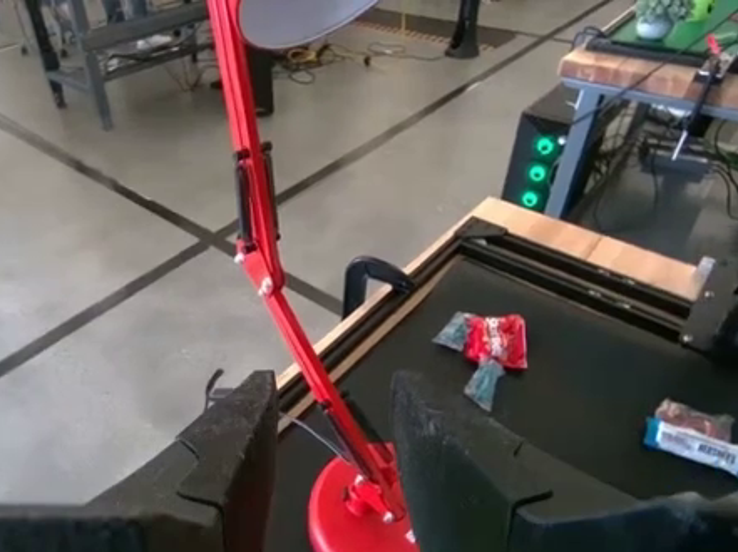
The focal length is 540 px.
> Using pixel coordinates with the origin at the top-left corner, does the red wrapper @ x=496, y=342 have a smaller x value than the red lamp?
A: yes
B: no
B
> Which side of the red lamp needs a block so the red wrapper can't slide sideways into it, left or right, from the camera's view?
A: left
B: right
B
